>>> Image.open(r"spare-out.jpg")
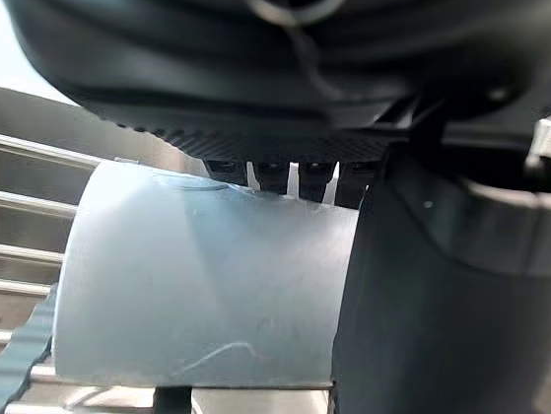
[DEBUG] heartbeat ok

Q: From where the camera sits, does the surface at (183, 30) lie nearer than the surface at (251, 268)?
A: yes
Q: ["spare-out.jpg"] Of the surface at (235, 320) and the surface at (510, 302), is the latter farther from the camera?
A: no
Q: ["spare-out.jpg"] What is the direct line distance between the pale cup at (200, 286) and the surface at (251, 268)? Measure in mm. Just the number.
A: 14
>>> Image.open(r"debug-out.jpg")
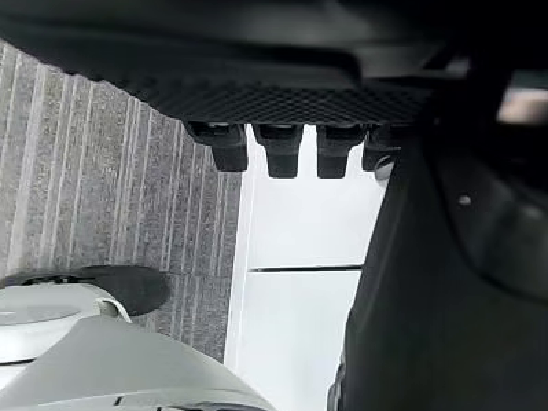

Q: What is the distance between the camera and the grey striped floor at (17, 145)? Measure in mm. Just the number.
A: 562
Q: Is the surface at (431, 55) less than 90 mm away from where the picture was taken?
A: yes
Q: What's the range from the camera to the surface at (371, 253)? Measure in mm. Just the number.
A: 66
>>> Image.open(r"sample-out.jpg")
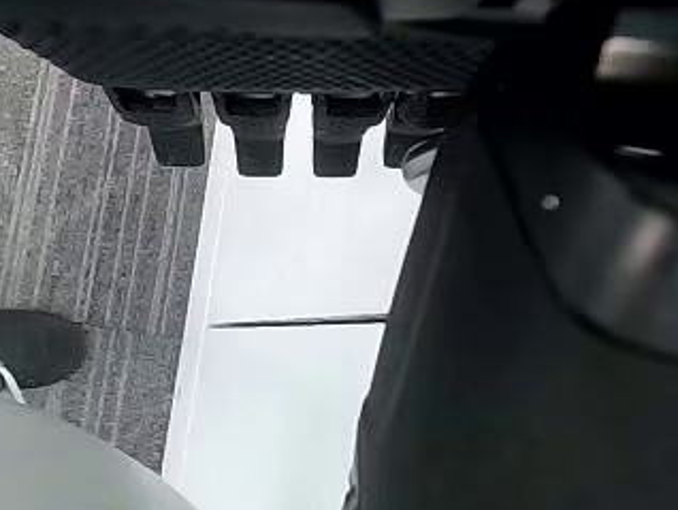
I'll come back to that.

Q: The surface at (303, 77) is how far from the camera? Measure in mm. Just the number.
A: 74
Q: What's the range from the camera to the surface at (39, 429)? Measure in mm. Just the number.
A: 150
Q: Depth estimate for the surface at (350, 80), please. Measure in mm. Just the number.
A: 74
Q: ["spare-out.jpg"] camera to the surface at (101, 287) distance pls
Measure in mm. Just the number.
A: 73
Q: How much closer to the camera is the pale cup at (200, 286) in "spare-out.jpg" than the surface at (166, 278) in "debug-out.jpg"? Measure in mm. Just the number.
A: 518
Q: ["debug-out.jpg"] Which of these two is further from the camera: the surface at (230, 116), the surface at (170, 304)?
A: surface at (170, 304)
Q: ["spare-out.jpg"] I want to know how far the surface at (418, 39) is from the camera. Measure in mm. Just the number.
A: 42
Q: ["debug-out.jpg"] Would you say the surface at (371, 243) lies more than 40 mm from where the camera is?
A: yes
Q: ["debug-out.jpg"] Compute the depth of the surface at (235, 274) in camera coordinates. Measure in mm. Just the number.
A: 593
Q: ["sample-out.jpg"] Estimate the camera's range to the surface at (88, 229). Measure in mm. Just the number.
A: 582
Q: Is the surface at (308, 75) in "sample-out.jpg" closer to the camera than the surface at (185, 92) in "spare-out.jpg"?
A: no
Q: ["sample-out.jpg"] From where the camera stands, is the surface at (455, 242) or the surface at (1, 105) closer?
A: surface at (455, 242)
